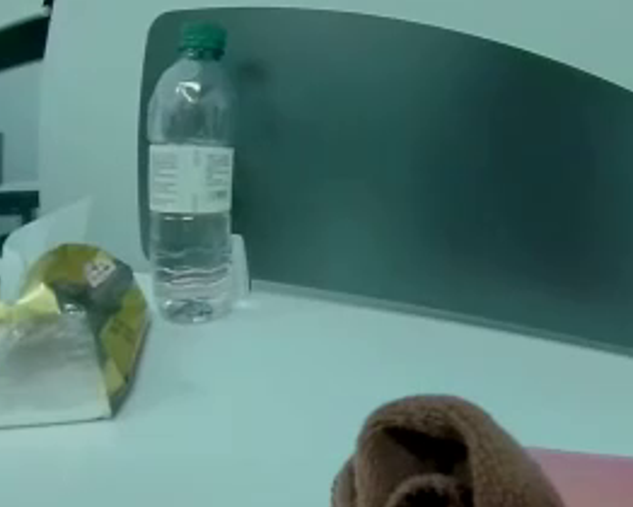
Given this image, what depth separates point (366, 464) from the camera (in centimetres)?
8.3

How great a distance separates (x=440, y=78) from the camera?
0.28 metres

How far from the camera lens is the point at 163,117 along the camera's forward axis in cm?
27.3

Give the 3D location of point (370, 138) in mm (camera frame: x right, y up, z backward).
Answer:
(41, 95, -309)

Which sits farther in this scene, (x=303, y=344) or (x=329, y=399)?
(x=303, y=344)

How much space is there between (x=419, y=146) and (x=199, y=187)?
6.65 inches

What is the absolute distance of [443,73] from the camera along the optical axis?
0.28m

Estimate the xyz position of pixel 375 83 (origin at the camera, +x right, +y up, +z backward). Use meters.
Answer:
(0.040, 0.138, -0.298)

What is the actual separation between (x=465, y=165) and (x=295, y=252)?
0.542 feet

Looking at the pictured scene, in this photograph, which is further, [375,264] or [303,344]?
[375,264]

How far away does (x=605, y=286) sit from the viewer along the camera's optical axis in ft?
0.91

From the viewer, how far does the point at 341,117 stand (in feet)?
1.02

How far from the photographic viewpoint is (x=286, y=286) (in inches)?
14.21

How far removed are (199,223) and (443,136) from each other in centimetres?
19.7

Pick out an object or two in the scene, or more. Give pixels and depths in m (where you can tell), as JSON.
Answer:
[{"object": "yellow packet", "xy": [39, 334]}, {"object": "water bottle", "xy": [189, 170]}, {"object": "cloth", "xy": [440, 491], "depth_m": 0.065}]

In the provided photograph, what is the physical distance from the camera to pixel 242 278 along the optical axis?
0.36m

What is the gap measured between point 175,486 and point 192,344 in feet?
0.44

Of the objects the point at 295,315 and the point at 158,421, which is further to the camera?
the point at 295,315
